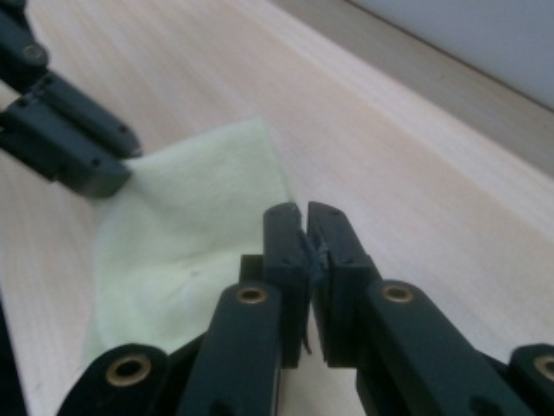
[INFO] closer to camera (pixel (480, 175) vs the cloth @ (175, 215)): cloth @ (175, 215)
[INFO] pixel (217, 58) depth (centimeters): 23
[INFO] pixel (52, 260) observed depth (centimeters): 17
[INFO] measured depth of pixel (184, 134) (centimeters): 20
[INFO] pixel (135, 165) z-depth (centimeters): 13
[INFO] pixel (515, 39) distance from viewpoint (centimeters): 16
